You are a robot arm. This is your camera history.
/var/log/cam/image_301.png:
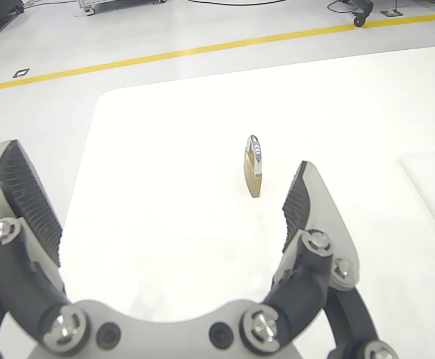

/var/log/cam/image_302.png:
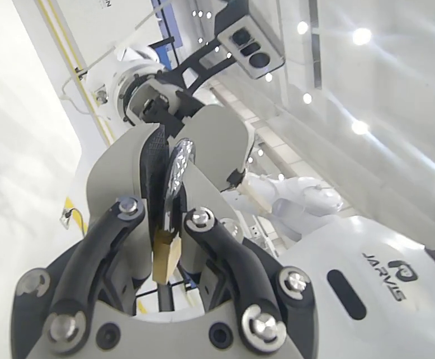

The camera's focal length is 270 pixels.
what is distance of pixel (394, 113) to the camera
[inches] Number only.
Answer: 163.7
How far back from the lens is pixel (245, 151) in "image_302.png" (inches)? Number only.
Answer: 6.3
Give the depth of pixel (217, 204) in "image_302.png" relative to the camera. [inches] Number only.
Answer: 4.1
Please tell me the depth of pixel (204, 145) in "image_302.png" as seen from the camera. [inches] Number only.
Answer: 6.6
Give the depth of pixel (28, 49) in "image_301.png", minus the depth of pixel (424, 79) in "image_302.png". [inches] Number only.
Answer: -56.4
